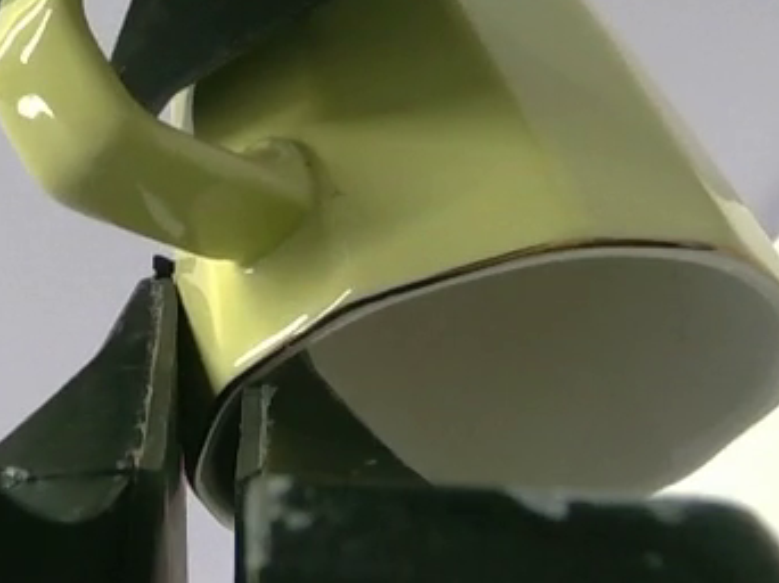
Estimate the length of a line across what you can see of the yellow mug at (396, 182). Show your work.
Real size ≈ 7.1 cm
Edge pixels: (182, 298), (627, 58)
Size in the image = sqrt((627 - 182)^2 + (298 - 58)^2) = 506 px
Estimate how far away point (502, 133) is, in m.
0.108
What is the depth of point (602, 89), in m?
0.120
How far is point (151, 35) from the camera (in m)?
0.113
